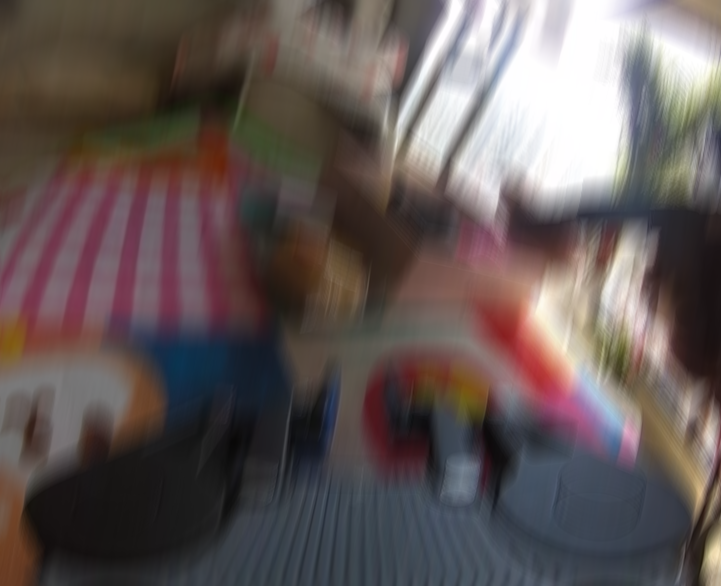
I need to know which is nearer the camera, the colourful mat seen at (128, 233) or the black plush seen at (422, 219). The colourful mat
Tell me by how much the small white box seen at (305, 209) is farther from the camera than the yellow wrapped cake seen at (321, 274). 5.8 cm
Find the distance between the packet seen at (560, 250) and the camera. 20.6 cm
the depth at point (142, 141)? 32.8 cm
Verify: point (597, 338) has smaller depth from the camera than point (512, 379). No
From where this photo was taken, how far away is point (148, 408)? 13.3 cm
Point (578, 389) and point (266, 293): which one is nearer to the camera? Point (266, 293)
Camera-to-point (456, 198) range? 45.9 cm
